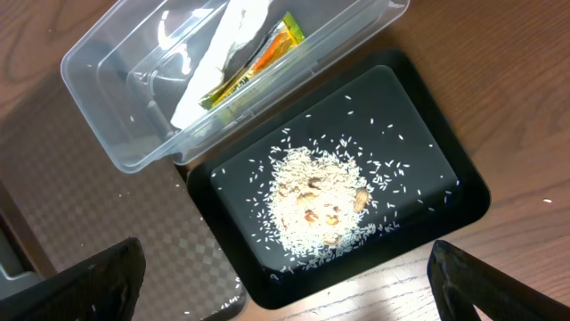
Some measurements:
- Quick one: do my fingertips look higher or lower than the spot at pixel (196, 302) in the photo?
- In the photo, the fingertips appear higher than the spot at pixel (196, 302).
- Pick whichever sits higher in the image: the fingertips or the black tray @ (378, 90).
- The black tray @ (378, 90) is higher in the image.
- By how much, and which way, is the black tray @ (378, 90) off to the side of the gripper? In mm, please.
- Should be 101 mm right.
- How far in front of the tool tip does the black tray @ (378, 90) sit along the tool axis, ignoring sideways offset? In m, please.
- 0.238 m from the fingertips.
